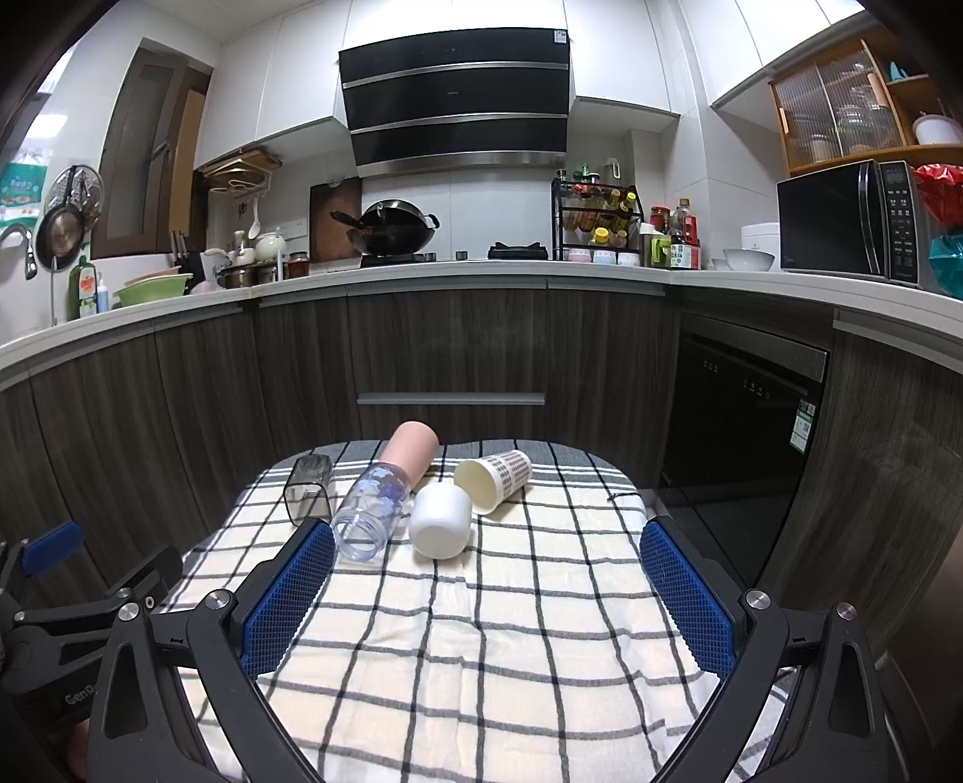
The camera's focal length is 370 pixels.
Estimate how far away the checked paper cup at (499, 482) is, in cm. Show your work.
Physical span ≈ 6.1 cm
Edges: (482, 457), (509, 497)
Span in the image = √((509 − 482)² + (497 − 457)²) = 48 px
Distance = focal length × physical span ÷ span in the image = 370 × 6.1 ÷ 48 = 47.0 cm
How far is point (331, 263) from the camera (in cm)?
149.5
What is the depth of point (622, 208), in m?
1.19
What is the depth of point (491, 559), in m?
0.38
